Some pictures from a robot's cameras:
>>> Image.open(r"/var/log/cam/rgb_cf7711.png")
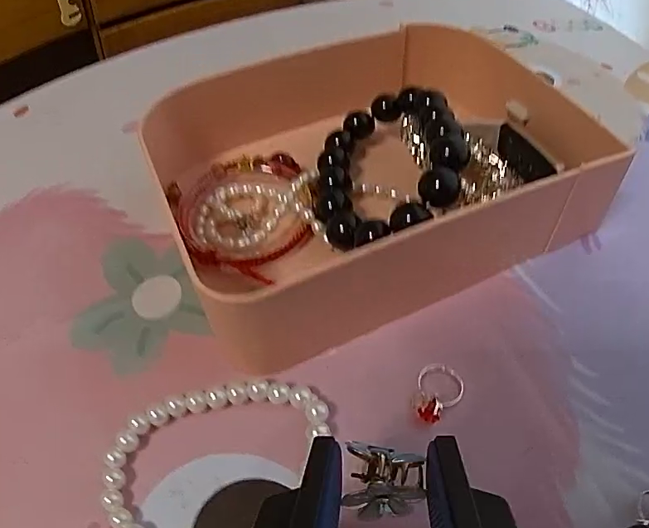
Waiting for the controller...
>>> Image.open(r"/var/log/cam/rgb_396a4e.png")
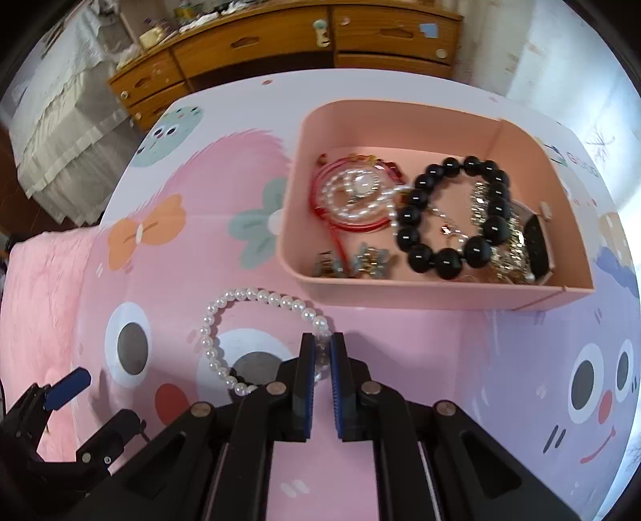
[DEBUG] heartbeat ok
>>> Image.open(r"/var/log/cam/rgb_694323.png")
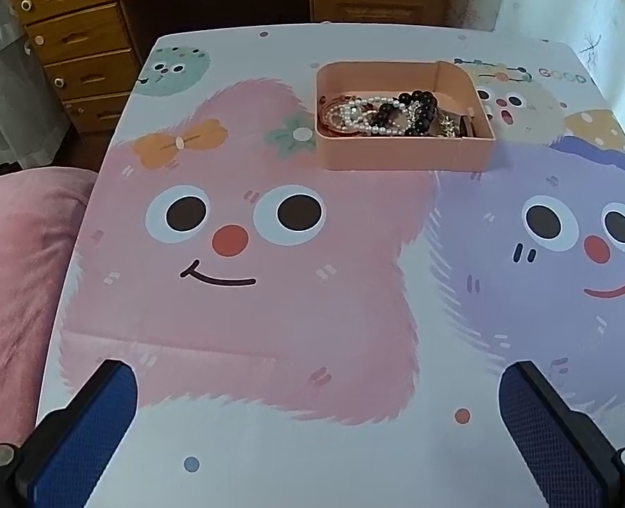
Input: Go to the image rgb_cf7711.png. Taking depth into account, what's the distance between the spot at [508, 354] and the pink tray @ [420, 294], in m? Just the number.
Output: 0.040
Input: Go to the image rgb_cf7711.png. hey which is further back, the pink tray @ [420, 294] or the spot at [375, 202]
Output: spot at [375, 202]
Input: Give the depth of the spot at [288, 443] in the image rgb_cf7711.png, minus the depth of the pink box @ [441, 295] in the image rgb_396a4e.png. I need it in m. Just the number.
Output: 0.060
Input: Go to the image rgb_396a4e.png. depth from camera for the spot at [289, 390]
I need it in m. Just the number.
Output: 0.079
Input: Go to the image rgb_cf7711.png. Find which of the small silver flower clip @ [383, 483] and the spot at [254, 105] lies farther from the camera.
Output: spot at [254, 105]
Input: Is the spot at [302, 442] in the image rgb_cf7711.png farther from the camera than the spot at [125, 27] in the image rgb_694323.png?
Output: no
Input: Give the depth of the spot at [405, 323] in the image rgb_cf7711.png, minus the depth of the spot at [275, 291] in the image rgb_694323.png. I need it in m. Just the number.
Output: -0.180
